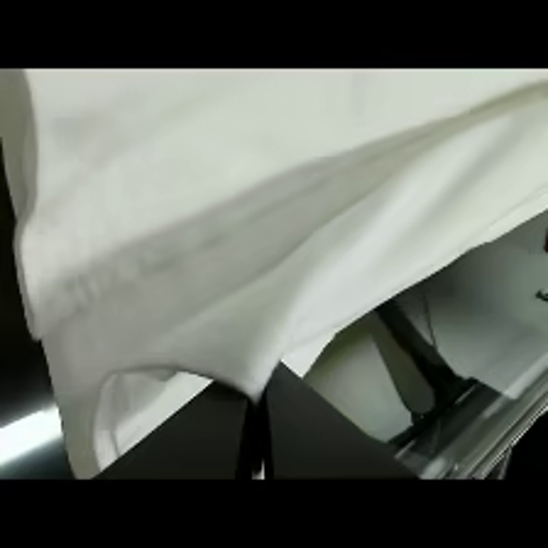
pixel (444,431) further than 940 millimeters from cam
nope
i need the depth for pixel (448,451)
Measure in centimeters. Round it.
65 centimeters
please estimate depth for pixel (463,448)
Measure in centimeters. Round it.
67 centimeters
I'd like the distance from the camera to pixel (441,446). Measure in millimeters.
627 millimeters
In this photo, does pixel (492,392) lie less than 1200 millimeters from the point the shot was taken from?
yep
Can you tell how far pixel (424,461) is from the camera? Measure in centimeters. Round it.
61 centimeters
